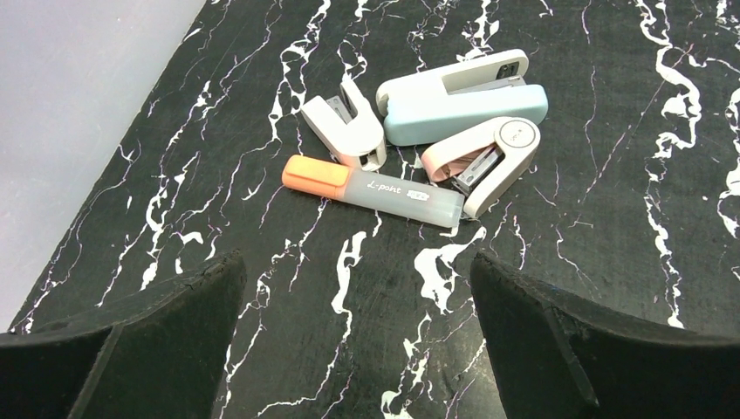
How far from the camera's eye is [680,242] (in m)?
0.212

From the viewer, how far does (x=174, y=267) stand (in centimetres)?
24.3

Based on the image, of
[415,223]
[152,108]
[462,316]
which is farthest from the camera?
[152,108]

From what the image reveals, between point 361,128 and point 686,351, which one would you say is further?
point 361,128

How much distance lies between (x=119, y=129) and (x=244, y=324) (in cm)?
23.6

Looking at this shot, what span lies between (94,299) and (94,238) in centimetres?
4.5

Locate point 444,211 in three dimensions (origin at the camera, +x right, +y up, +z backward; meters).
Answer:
(0.049, 0.001, -0.225)

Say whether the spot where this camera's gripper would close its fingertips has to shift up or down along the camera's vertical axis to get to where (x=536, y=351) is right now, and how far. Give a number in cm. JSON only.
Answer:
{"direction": "down", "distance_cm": 1.8}

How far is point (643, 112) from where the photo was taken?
25.0 centimetres

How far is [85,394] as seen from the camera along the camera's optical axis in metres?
0.061

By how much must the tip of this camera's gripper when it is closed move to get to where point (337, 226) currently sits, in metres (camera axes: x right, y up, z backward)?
(-0.014, 0.009, -0.093)

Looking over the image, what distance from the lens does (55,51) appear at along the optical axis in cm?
27.5

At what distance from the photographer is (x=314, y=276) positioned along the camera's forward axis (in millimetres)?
230

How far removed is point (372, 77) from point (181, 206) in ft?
0.557

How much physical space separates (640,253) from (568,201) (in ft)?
0.156

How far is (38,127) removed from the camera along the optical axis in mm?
273

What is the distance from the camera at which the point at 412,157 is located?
0.839 feet

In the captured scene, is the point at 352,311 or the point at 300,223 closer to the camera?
the point at 352,311

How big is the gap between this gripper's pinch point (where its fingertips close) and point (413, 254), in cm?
8.6

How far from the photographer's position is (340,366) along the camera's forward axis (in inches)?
8.15

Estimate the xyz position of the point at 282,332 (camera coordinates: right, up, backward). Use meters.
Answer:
(-0.047, -0.069, -0.218)

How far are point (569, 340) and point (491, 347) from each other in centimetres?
4.8

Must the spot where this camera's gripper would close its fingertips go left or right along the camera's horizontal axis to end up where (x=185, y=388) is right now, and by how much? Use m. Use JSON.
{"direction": "left", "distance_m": 0.044}

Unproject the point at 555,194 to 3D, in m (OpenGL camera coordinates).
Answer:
(0.120, 0.012, -0.233)

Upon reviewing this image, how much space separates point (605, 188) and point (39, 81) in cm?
39.3

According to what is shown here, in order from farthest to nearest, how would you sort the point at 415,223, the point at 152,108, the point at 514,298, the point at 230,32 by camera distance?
1. the point at 230,32
2. the point at 152,108
3. the point at 415,223
4. the point at 514,298

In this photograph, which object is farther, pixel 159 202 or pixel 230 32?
pixel 230 32
